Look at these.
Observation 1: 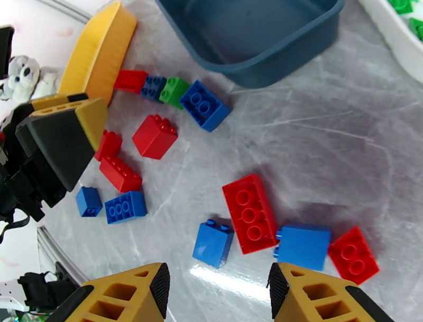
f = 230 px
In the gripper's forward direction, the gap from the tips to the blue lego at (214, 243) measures 8.8 cm.
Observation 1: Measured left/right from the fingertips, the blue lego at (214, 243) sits 0.5 cm to the left.
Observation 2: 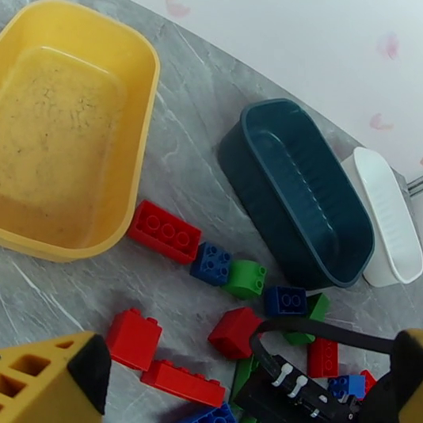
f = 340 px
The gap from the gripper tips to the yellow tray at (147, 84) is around 28.2 cm.
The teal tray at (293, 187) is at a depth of 47.6 cm.
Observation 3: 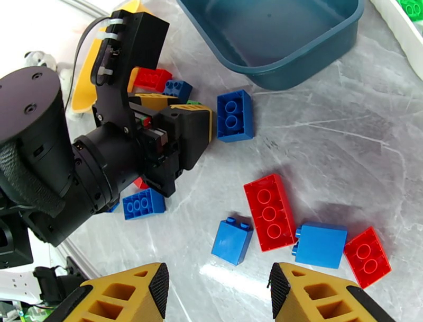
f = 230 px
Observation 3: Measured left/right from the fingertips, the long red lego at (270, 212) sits 4.5 cm to the right.
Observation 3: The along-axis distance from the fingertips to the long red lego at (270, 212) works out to 9.4 cm.
